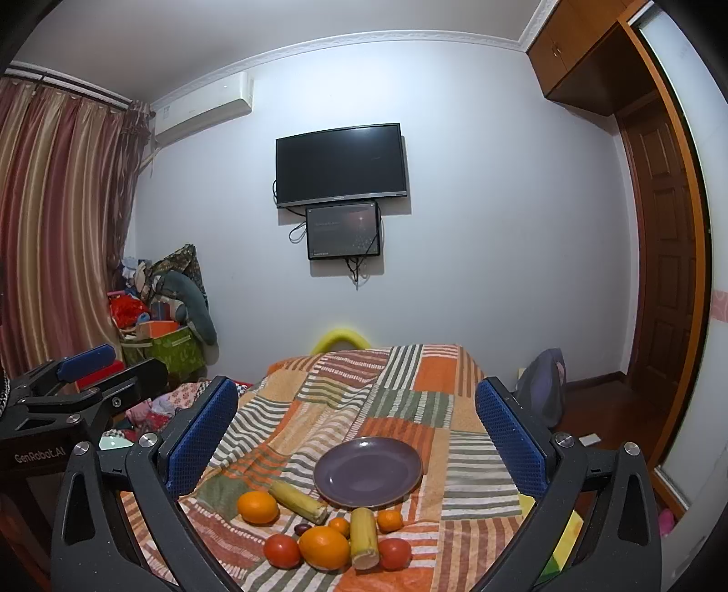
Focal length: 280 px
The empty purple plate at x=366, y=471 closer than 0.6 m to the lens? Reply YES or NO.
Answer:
YES
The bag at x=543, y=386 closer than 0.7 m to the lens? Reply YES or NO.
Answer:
NO
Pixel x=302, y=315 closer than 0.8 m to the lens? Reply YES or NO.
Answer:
NO
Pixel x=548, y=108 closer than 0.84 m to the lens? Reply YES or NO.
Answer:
NO
